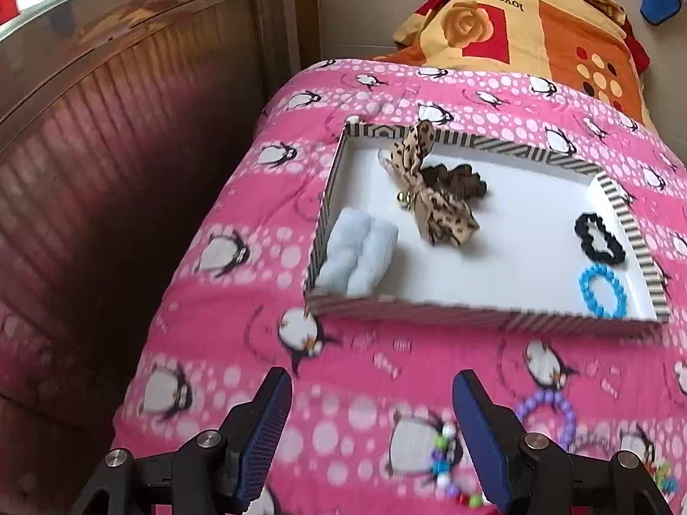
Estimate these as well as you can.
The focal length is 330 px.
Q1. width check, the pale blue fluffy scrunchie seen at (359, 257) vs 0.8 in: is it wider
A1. yes

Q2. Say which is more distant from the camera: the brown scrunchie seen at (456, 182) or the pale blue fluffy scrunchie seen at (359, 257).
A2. the brown scrunchie

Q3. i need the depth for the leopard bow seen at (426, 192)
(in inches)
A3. 11.7 in

